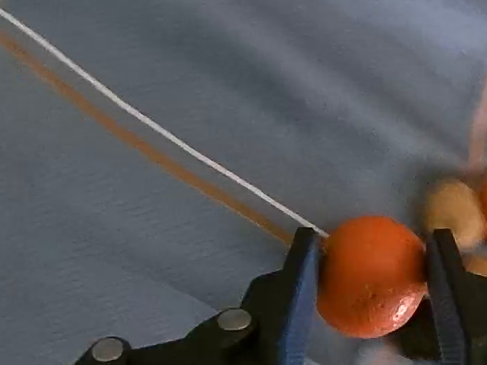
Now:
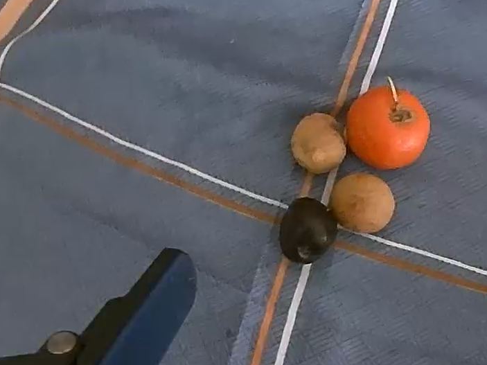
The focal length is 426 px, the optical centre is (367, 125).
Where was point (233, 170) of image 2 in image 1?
hidden
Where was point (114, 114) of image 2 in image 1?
[191, 117]
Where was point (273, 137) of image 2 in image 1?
[402, 199]
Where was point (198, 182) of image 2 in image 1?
hidden
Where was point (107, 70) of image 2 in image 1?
[184, 42]
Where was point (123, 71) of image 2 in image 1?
[210, 53]
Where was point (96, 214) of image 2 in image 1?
[152, 263]
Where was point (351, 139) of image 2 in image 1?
out of view
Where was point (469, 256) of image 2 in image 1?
out of view
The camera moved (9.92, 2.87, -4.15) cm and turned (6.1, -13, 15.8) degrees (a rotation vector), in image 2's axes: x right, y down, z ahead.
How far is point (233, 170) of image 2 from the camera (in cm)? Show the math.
In image 1: hidden, so can't triangulate
Depth ≈ 18.3 cm
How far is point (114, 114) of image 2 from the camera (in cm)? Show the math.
In image 1: (191, 117)
Lens distortion: too large to triangulate
Depth ≈ 18.1 cm
